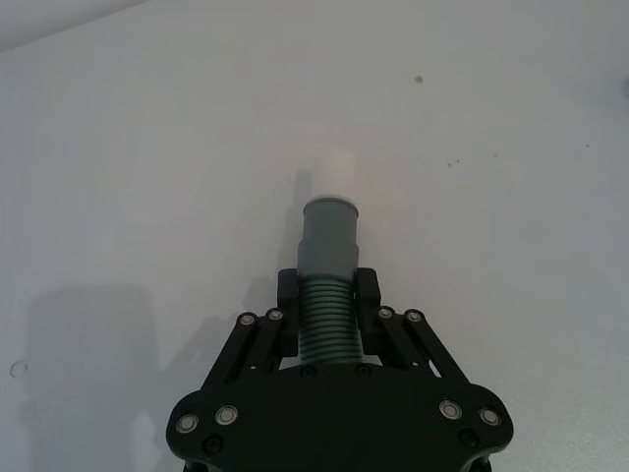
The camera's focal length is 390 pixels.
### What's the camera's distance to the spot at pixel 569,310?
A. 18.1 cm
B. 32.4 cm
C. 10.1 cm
A

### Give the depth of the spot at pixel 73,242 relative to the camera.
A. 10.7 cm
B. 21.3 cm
B

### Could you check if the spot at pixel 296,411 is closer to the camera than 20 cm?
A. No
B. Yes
B

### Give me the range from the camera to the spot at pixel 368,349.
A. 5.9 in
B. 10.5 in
A

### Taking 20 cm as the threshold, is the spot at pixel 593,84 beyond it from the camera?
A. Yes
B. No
A

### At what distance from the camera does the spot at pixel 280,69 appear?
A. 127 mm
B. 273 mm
B

